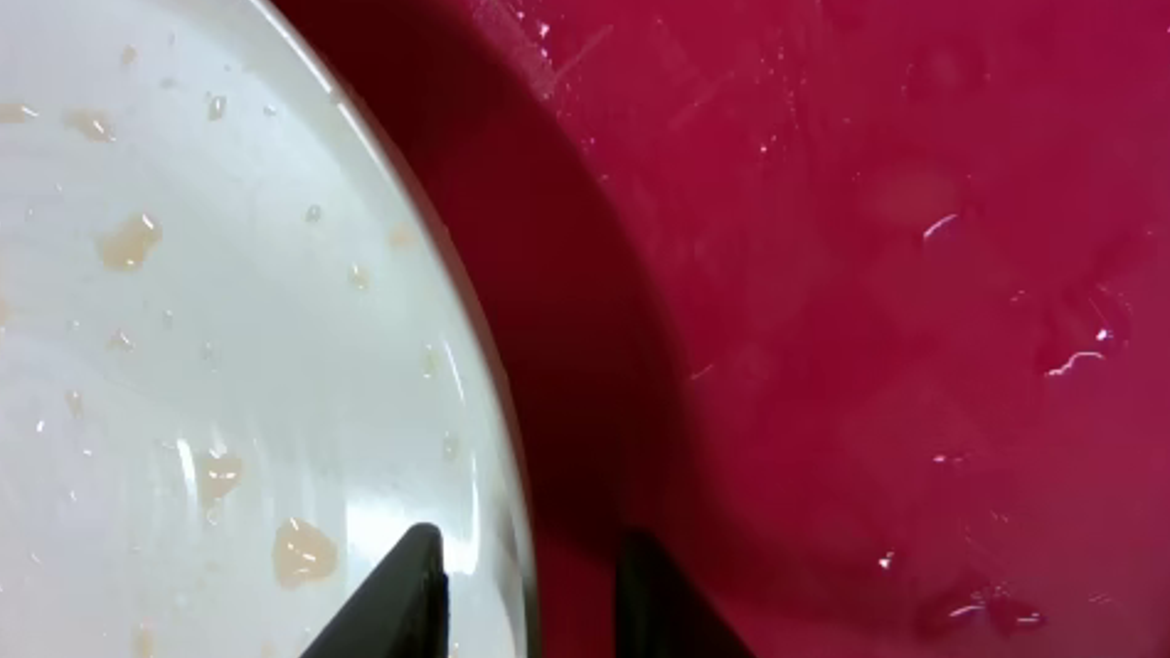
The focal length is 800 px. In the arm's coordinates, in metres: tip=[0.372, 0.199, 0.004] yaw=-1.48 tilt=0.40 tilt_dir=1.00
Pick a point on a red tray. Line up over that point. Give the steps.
Red tray: pixel (846, 97)
Where the gripper would land: (546, 533)
Gap right in the picture ~ 0.031 m
Gap up in the picture ~ 0.054 m
Picture right, in the arm's axes = (cos(yaw), sin(yaw)) = (cos(-1.48), sin(-1.48)) = (0.091, -0.996)
Picture up, in the arm's axes = (-sin(yaw), cos(yaw)) = (0.996, 0.091)
Move = gap right * picture right + gap up * picture up = 0.031 * (0.091, -0.996) + 0.054 * (0.996, 0.091) = (0.057, -0.026) m
Goal = tip + move = (0.372, 0.199) + (0.057, -0.026) = (0.429, 0.173) m
Distance to move = sqrt(0.057**2 + (-0.026)**2) = 0.063 m
Already lined up (within 0.02 m)? 0.063 >= 0.02, so no
